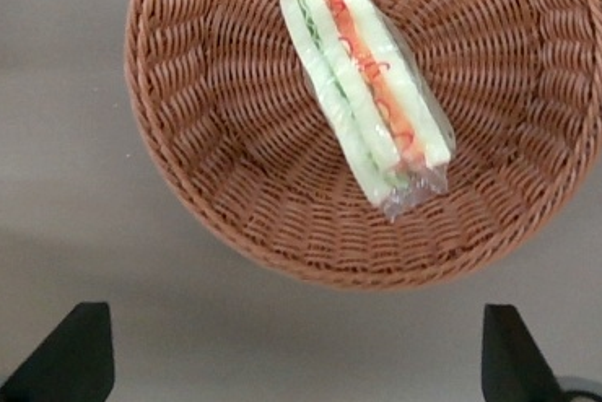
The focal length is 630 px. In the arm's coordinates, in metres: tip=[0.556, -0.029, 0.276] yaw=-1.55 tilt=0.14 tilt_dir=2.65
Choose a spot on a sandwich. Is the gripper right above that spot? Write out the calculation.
Sandwich: at (363, 83)
Spot straight below the gripper: (346, 118)
Error right in the picture ≈ 0.008 m
Error up in the picture ≈ 0.017 m
Picture right, in the arm's axes = (cos(yaw), sin(yaw)) = (cos(-1.55), sin(-1.55)) = (0.021, -1.000)
Picture up, in the arm's axes = (-sin(yaw), cos(yaw)) = (1.000, 0.021)
Move = error right * picture right + error up * picture up = 0.008 * (0.021, -1.000) + 0.017 * (1.000, 0.021) = (0.017, -0.008) m
New position = tip + move = (0.556, -0.029) + (0.017, -0.008) = (0.573, -0.037) m
Length of the move = sqrt(0.017^2 + (-0.008)^2) = 0.019 m
Lined up (within 0.02 m)? 0.019 < 0.02, so yes
